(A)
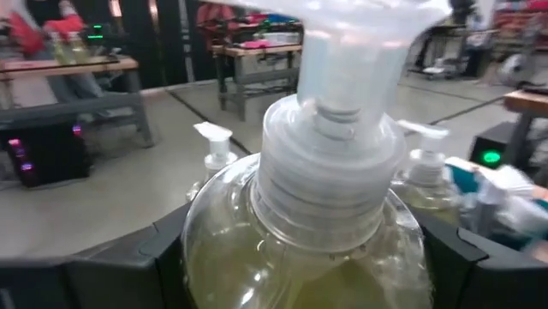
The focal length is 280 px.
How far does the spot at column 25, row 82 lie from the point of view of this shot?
2.26 m

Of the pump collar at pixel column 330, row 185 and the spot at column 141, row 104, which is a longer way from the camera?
the spot at column 141, row 104

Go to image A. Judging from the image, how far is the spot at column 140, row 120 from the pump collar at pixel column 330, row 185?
3.12 m

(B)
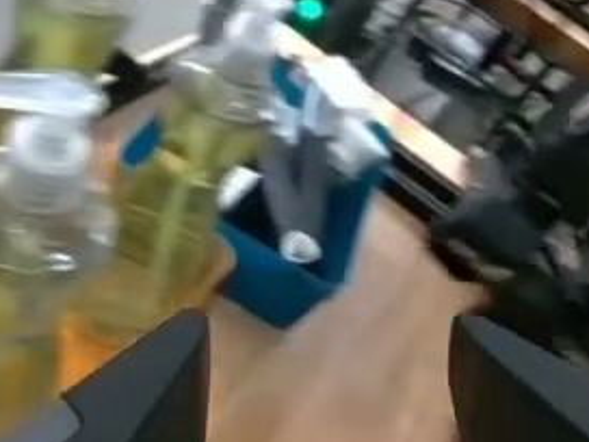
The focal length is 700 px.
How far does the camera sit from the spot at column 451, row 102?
2.80 m

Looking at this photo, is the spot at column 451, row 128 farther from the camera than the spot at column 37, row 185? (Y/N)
Y

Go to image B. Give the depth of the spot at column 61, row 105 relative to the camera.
0.21 m

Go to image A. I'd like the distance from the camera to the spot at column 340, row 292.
0.07 m

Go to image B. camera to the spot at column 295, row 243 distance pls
0.51 m

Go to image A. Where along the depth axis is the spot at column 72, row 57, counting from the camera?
2.29 m

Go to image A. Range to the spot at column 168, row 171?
2.44 m

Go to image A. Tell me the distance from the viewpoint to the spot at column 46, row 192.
2.17 m

